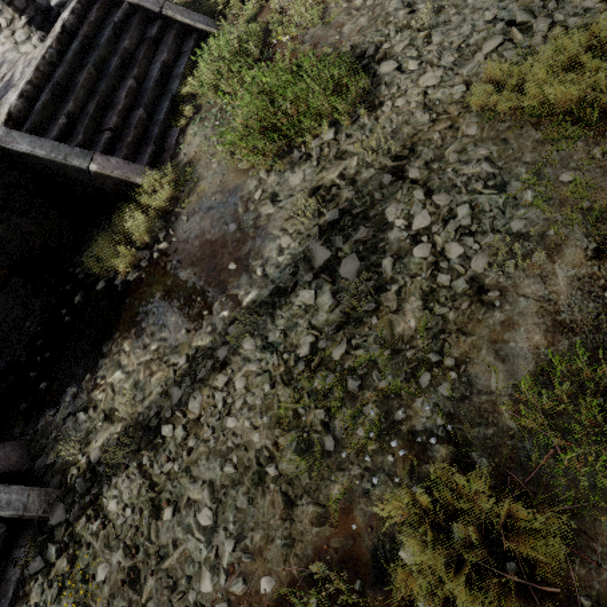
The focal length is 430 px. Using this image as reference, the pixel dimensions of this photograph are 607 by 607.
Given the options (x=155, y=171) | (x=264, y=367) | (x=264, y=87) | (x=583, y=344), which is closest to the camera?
(x=583, y=344)

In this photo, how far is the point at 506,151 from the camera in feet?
12.4

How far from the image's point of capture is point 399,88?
4.86 meters

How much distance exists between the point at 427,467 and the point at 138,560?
9.04 feet

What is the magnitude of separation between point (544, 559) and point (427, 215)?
2.75 metres

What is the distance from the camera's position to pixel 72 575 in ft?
14.1

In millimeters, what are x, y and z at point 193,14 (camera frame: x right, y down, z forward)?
(-2028, -5408, 7899)

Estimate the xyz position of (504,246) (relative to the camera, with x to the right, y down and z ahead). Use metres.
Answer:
(1.70, -0.48, 3.43)

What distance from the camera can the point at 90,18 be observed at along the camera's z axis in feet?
24.2

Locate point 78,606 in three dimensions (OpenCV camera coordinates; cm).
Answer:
(-200, 270, 420)

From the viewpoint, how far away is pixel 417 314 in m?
3.60

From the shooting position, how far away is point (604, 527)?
2505mm

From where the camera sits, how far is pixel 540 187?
137 inches

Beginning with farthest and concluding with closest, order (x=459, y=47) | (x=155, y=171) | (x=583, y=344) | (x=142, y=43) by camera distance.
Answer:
(x=142, y=43) > (x=155, y=171) > (x=459, y=47) > (x=583, y=344)

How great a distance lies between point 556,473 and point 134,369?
4354 millimetres

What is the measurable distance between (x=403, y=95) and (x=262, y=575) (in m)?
4.92

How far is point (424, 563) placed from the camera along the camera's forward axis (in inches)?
106

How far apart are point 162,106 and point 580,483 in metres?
7.58

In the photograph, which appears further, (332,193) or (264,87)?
(264,87)

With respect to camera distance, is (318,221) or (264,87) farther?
(264,87)

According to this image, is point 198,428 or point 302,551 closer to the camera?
point 302,551

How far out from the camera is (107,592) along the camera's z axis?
13.4 feet

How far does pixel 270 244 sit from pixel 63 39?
18.0 ft
